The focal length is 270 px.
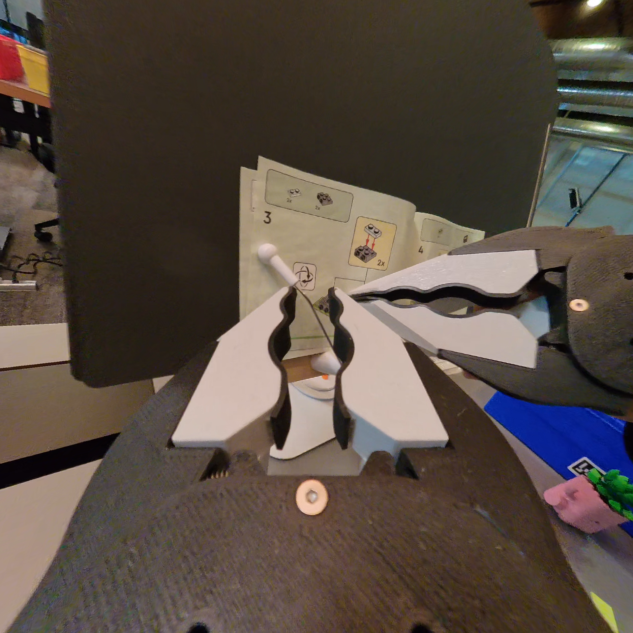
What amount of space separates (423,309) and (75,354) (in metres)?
0.16

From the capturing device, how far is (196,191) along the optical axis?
0.12 meters

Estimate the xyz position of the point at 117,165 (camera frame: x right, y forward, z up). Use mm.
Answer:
(-76, 102, 58)

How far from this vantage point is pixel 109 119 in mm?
97

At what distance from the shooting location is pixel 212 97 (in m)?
0.12

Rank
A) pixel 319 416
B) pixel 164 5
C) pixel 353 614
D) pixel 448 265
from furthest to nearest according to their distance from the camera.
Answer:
pixel 319 416, pixel 448 265, pixel 164 5, pixel 353 614

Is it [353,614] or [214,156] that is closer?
[353,614]

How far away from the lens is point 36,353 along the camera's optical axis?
0.852 feet

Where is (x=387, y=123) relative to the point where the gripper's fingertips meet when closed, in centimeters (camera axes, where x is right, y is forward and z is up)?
(4.7, 2.2, 11.3)

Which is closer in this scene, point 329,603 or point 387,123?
point 329,603

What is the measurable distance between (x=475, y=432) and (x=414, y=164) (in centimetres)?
19.6

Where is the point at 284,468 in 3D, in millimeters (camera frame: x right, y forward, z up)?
(-30, 251, -144)

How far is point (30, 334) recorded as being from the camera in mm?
274

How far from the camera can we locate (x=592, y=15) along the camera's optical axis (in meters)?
2.90

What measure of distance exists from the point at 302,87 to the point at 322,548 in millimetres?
184

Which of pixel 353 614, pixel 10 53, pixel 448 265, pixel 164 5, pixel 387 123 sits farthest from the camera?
pixel 10 53

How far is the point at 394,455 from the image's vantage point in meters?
0.06

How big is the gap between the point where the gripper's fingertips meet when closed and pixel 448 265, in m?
0.08

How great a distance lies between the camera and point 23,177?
2.06 m

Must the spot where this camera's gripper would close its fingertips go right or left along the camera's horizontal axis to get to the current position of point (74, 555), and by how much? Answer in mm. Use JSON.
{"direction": "left", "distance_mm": 42}

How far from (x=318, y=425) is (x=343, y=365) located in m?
0.22

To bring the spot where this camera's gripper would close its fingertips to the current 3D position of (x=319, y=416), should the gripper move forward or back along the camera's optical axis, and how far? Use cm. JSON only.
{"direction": "forward", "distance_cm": 15.7}

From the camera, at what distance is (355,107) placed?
0.16 meters

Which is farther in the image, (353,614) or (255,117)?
(255,117)

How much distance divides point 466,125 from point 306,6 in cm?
15.6

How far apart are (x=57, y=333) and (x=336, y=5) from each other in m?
0.37

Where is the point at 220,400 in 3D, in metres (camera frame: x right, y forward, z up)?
(-0.027, 0.073, -0.023)
